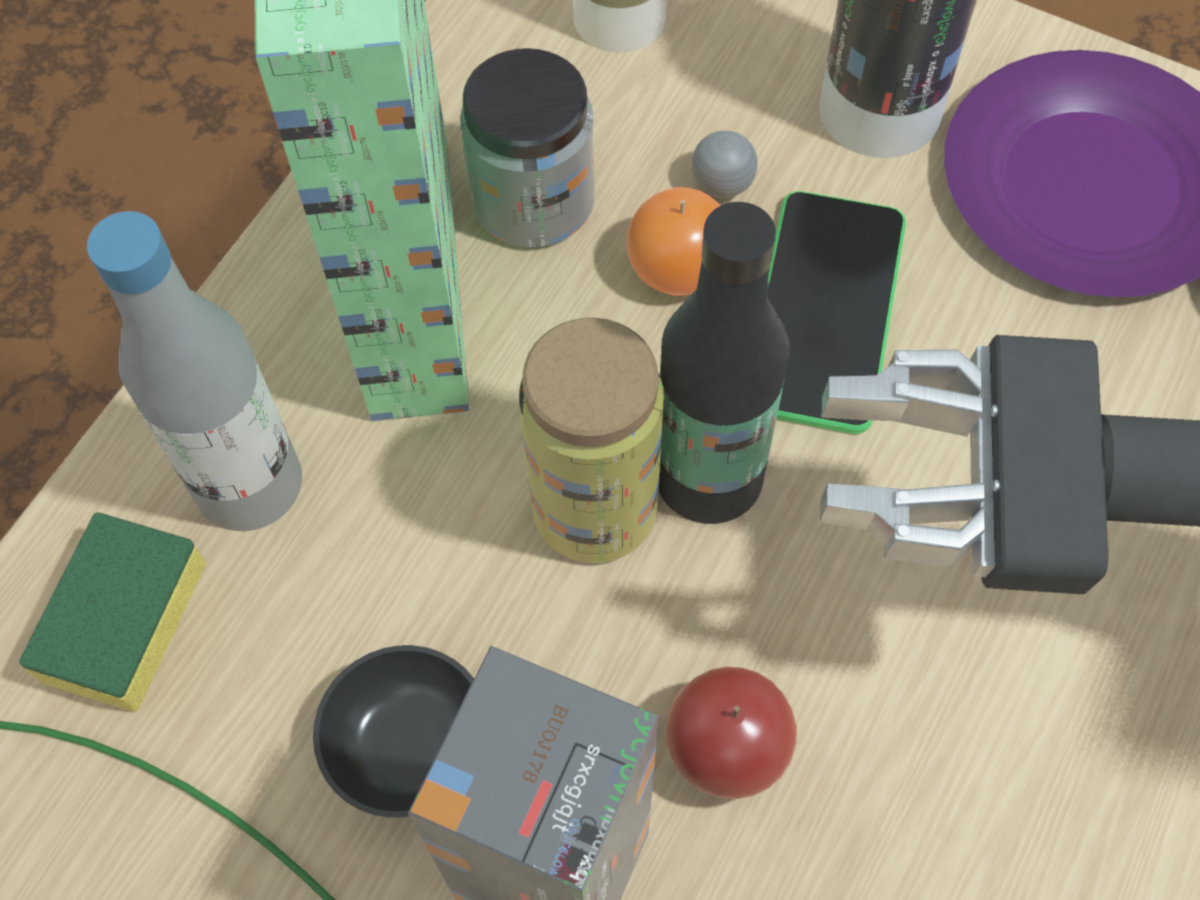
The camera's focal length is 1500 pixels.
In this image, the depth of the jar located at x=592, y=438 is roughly 67.0 centimeters.
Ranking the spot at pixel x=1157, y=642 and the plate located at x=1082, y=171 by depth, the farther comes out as the plate located at x=1082, y=171.
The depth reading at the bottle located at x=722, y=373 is 67.4 centimeters.
